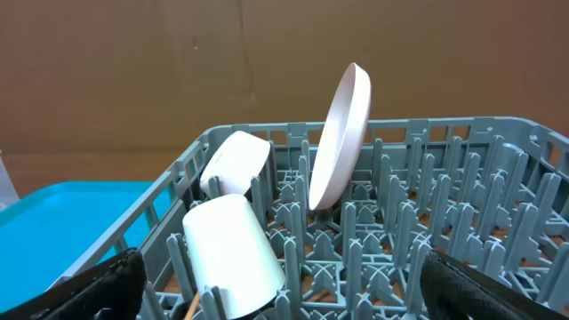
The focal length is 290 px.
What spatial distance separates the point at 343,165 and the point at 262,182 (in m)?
0.14

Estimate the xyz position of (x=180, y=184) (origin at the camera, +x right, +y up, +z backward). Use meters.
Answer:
(-0.131, -0.033, -0.370)

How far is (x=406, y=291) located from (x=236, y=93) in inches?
18.46

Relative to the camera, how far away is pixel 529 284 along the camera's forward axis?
0.28m

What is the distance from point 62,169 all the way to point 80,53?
0.26 metres

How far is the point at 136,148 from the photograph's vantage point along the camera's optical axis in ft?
2.27

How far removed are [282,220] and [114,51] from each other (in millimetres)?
505

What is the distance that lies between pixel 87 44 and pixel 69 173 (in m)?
0.28

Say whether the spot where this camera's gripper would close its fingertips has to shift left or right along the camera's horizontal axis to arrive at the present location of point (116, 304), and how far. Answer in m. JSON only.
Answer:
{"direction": "left", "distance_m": 0.046}

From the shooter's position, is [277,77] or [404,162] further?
[277,77]

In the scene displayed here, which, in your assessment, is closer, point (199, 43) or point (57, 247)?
point (57, 247)

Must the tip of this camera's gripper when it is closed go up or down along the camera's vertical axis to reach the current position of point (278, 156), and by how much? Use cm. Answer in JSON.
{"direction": "up", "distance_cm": 3.9}

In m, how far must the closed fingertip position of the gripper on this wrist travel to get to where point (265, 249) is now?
0.15

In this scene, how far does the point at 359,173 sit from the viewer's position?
46.7 centimetres

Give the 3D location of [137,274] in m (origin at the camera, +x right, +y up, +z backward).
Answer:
(-0.046, -0.036, -0.090)

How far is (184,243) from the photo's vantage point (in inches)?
10.28

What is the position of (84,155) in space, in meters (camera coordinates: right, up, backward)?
(-0.487, 0.009, -0.706)

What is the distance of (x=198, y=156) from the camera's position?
1.414 ft

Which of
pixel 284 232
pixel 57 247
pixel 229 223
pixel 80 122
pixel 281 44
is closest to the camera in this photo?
pixel 229 223

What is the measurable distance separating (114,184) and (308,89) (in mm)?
402

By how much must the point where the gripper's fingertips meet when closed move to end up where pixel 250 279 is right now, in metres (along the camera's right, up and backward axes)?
(-0.025, -0.060, -0.130)

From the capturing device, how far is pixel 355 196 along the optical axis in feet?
1.40

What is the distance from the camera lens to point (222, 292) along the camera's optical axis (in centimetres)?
22.0

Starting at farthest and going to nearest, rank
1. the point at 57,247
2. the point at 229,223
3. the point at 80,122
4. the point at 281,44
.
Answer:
1. the point at 80,122
2. the point at 281,44
3. the point at 57,247
4. the point at 229,223

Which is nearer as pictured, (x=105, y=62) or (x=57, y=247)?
(x=57, y=247)

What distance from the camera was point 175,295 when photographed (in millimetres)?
286

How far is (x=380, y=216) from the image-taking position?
39.4 cm
